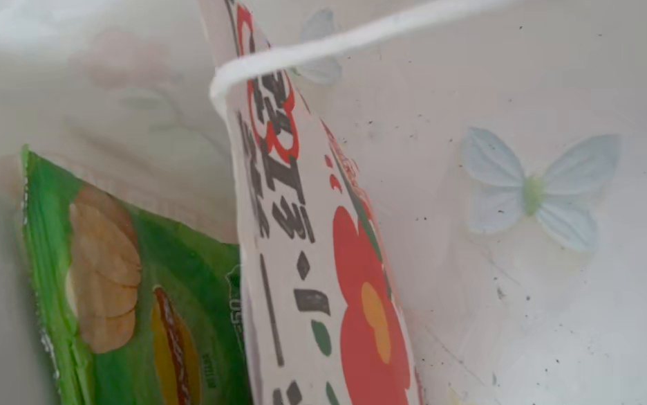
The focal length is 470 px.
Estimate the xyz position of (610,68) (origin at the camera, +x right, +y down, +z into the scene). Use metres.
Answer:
(0.215, -0.095, 0.382)

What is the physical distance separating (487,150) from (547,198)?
2.11 inches

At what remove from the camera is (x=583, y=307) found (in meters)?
0.332

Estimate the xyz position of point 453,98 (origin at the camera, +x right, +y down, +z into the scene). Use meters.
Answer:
(0.105, -0.081, 0.403)

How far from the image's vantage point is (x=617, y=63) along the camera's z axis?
38.2 cm

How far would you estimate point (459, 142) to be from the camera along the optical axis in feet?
1.276

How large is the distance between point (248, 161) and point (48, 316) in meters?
0.077

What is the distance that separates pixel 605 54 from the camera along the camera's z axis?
387 millimetres

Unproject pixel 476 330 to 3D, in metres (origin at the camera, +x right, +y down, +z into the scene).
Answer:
(0.104, 0.083, 0.341)

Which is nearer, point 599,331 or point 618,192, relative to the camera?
point 599,331

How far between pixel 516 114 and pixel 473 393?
0.200 meters

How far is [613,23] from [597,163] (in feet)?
0.375

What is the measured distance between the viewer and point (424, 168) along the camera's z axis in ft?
1.273

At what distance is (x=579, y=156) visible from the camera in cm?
36.5

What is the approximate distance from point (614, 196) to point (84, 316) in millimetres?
351

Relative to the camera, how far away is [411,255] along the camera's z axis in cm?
36.8

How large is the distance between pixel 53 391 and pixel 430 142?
12.85 inches

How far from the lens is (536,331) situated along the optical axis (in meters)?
0.333

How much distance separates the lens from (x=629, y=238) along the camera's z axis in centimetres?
34.0
